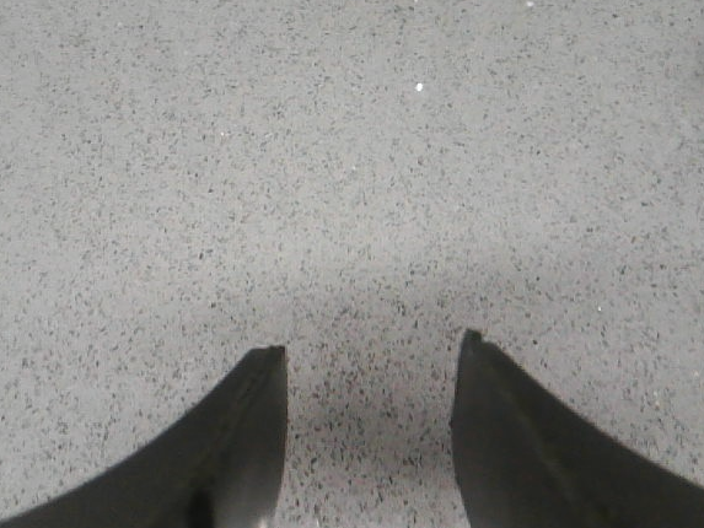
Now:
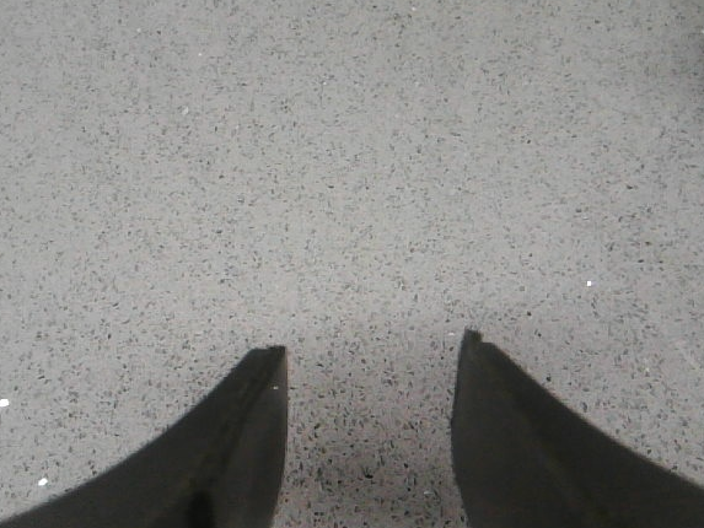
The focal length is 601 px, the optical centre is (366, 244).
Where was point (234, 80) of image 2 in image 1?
[222, 81]
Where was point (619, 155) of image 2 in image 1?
[635, 168]
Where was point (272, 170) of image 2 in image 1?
[264, 183]
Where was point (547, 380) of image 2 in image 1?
hidden
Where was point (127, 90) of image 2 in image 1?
[109, 93]
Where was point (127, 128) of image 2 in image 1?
[109, 136]
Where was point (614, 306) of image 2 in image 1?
[625, 336]
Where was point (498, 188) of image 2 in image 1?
[504, 205]
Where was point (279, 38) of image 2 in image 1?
[271, 34]
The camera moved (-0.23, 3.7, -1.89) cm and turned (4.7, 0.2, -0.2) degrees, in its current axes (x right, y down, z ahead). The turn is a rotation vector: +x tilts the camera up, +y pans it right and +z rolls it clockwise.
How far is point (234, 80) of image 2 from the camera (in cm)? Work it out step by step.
In image 1: (222, 81)
Lens distortion: small
Without the rotation = (222, 81) rotated by (-4.7, -0.2, 0.2) degrees = (223, 132)
Parallax in y = 132 - 80 = 52 px
Pixels from centre = 132 - 244 = -112 px
Depth = (focal length * move down - pixels from centre * move ahead) / parallax = (601 * 3.7 - (-112) * (-1.89)) / 52 = (2223.7 - 211.68) / 52 = 2012.02 / 52 = 38.7 cm
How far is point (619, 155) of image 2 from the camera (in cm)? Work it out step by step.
In image 1: (635, 168)
Lens distortion: small
Without the rotation = (635, 168) rotated by (-4.7, -0.2, 0.2) degrees = (631, 219)
Parallax in y = 219 - 155 = 64 px
Pixels from centre = 219 - 244 = -25 px
Depth = (focal length * move down - pixels from centre * move ahead) / parallax = (601 * 3.7 - (-25) * (-1.89)) / 64 = (2223.7 - 47.25) / 64 = 2176.45 / 64 = 34.0 cm
